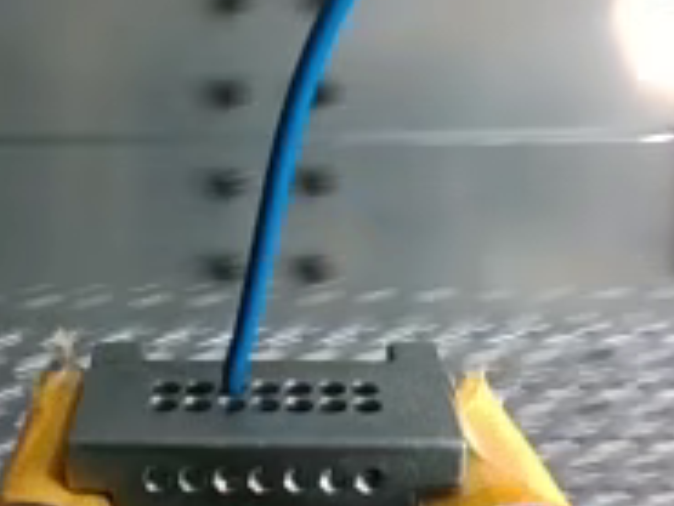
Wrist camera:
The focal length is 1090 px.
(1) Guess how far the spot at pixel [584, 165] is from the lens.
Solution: It's about 37.6 centimetres away.
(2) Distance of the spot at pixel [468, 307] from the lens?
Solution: It's 38.7 centimetres away.
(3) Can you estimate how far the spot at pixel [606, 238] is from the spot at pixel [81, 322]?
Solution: Looks like 18.4 centimetres.
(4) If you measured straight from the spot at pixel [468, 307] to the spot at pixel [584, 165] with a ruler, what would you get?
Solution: Estimated: 6.2 centimetres.
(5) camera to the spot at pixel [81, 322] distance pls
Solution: 38.0 centimetres or so.
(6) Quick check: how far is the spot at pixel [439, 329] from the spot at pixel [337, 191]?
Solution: I get 6.2 centimetres.
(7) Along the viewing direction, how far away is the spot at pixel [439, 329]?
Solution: I'd say 38.9 centimetres.
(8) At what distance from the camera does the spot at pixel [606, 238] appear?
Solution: I'd say 38.3 centimetres.
